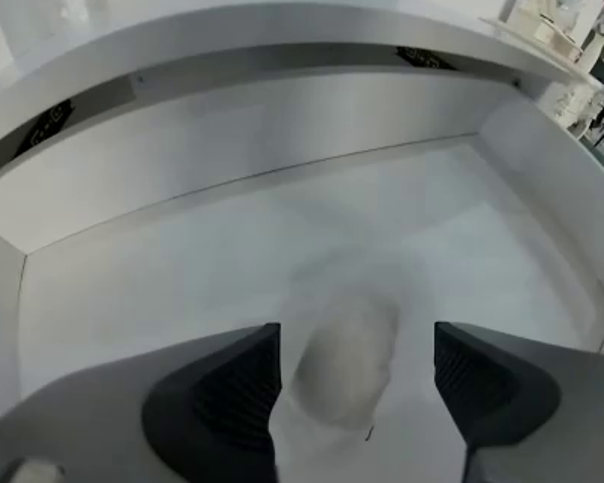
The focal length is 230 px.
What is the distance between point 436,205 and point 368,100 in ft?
0.354

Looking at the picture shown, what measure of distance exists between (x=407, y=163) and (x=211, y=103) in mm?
173

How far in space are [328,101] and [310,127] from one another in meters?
0.026

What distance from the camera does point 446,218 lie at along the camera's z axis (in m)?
0.162

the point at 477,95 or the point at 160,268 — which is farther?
the point at 477,95

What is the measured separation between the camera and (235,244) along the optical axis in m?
0.155

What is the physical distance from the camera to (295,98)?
0.481ft

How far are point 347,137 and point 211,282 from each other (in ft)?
0.528

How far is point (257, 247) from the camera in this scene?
154 mm

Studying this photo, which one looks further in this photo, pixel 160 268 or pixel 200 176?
pixel 200 176

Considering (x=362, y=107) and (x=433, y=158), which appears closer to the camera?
(x=362, y=107)

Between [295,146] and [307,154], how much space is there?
0.014 metres

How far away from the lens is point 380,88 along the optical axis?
15.2 centimetres

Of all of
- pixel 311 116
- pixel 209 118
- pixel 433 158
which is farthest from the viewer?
pixel 433 158

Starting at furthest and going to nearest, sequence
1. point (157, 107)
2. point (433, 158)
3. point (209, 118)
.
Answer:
point (433, 158) → point (209, 118) → point (157, 107)

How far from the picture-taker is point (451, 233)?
0.513 feet

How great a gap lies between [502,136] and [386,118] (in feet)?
0.545

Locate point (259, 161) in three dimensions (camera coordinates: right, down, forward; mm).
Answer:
(-38, -66, 187)

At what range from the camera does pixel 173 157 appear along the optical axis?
0.158m

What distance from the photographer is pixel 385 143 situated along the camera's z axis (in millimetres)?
204

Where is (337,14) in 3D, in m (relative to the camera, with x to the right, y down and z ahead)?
(0.009, -0.096, 0.069)

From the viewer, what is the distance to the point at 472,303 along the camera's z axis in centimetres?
13.4

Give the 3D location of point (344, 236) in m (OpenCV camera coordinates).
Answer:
(0.030, -0.003, 0.158)
